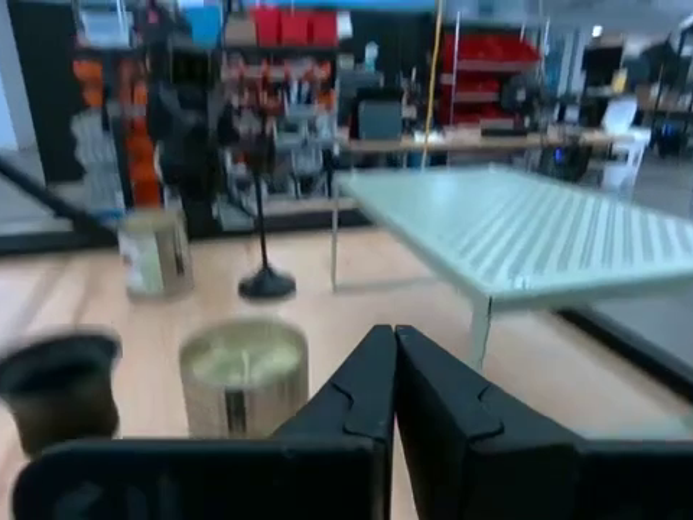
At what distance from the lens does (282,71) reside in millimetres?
2270

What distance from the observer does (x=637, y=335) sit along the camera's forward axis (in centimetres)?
43.0

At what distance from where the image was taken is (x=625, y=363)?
41.2cm

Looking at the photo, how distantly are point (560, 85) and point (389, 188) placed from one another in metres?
4.10

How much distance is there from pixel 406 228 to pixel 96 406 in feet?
0.79

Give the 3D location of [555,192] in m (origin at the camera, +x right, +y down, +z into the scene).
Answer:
(0.193, -0.062, 0.435)

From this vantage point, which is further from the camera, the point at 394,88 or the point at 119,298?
the point at 394,88

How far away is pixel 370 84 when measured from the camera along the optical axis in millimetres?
2342

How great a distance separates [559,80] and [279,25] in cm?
278.9

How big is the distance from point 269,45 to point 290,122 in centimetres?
36.1

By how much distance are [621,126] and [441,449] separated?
13.135ft

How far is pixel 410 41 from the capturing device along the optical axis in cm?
352.7

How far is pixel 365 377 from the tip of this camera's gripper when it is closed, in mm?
33

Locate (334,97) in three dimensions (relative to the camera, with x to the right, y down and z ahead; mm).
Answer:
(-61, -806, 2333)

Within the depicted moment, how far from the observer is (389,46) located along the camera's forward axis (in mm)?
3515

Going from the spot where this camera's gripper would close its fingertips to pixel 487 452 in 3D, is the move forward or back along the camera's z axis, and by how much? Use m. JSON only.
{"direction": "back", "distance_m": 0.055}

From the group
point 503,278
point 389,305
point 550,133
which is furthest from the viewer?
point 550,133

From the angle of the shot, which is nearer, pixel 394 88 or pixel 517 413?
pixel 517 413

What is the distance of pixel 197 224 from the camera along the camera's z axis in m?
0.70

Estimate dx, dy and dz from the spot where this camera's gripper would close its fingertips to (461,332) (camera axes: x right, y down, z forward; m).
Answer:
(0.102, 0.052, 0.349)

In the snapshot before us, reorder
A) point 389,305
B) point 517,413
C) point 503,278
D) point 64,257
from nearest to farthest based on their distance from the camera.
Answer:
1. point 517,413
2. point 503,278
3. point 389,305
4. point 64,257

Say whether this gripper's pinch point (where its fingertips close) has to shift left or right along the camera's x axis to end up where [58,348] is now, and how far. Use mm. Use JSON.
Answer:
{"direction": "left", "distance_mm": 91}

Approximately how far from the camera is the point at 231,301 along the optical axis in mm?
521

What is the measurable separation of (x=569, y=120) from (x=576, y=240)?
381.9cm

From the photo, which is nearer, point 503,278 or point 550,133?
point 503,278

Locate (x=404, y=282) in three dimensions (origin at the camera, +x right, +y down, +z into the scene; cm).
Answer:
(7.1, 2.7, 56.9)

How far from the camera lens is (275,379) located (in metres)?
0.26
